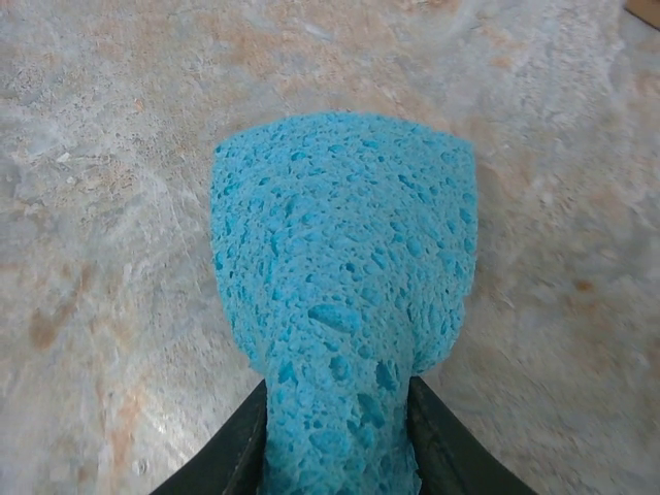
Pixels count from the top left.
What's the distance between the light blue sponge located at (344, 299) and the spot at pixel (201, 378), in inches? I get 2.7 inches.
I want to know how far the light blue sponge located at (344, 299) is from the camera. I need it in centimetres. The camera is 7.8 centimetres from the light blue sponge located at (344, 299).
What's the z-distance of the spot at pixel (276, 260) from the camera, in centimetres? It's 8.6 centimetres away.
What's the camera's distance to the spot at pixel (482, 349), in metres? It's roughly 0.121 metres from the lens.
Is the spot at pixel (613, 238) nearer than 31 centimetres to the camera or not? Yes
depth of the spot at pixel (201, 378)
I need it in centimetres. About 12.3 centimetres from the camera.
